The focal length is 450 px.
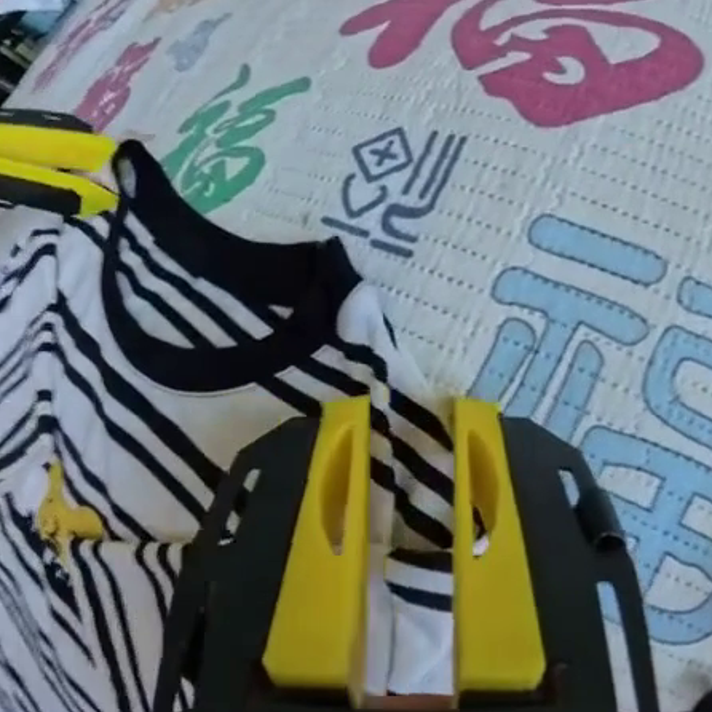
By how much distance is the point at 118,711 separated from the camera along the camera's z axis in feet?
0.65

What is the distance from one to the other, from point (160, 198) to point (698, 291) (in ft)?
0.92

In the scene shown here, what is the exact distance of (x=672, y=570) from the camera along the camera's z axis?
0.380 feet

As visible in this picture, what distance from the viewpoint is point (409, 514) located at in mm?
152

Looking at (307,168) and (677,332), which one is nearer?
(677,332)

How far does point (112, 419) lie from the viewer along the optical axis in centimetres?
23.5

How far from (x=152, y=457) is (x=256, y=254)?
11.4 cm

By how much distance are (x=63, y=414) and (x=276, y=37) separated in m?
0.28

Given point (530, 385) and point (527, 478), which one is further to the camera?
point (530, 385)

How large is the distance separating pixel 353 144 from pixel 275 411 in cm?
13.2

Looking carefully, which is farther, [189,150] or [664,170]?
[189,150]

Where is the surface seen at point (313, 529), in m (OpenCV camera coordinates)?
(-0.008, 0.032, 0.079)

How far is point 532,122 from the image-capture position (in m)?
0.17

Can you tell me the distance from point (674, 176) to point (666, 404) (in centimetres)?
9.3

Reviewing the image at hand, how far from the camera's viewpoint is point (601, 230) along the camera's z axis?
152 mm

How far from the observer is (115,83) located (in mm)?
362

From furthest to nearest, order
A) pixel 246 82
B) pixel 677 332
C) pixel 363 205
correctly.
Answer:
pixel 246 82, pixel 363 205, pixel 677 332

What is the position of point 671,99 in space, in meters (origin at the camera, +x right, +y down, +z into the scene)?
(0.133, -0.119, 0.151)

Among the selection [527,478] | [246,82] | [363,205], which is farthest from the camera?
[246,82]

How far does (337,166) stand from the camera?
0.689 feet

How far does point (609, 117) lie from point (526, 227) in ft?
0.22

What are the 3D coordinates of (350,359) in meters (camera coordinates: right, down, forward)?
(-0.002, 0.001, 0.179)

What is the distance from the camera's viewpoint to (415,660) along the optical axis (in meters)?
0.14
